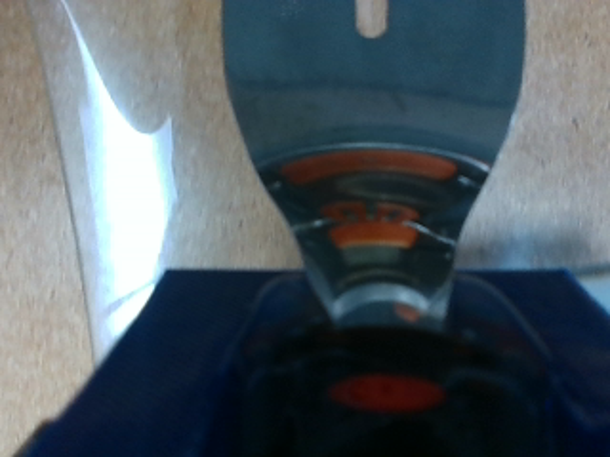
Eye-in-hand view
(1) Using depth, how far is the point at <117, 54> from the point at <172, 263>?
Solution: 0.09 meters
(2) How far is the point at <185, 151> away from the point at <140, 33>?
Solution: 0.05 meters
(3) Say the depth of the point at <25, 298>.
Solution: 0.26 meters
(4) How much distance lies between the point at <229, 139> and the point at <75, 160>, point to point?
Solution: 0.07 meters
